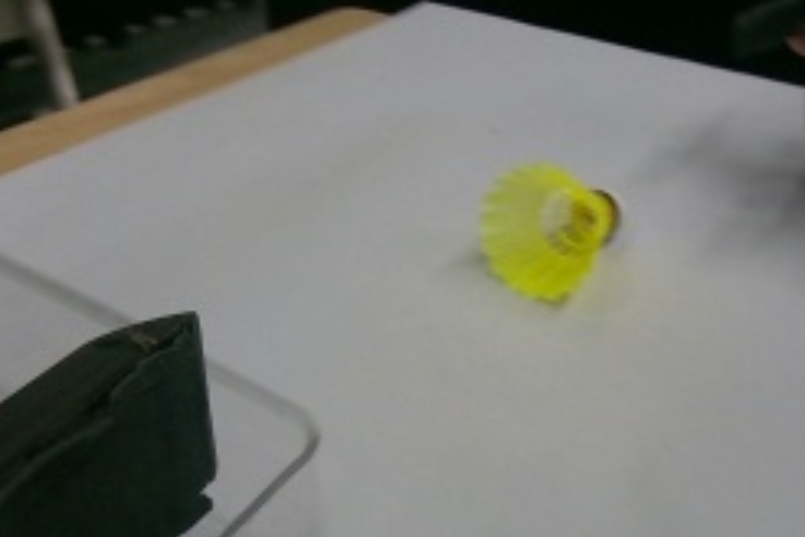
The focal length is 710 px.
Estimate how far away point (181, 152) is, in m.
0.42
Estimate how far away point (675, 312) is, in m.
0.34
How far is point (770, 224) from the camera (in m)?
0.41
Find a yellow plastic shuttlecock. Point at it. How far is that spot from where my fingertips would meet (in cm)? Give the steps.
Where the fingertips would meet: pixel (554, 365), depth ≈ 11.4 cm
Yellow plastic shuttlecock: pixel (548, 221), depth ≈ 35.2 cm
Ahead = object depth - fingertip depth = 35.2 - 11.4 = 23.8 cm
Right of the fingertips ≈ 1.7 cm
Down from the fingertips ≈ -5.6 cm
Total distance = sqrt(ahead^2 + right^2 + down^2) = sqrt(23.8^2 + 1.7^2 + (-5.6)^2) = 24.5 cm
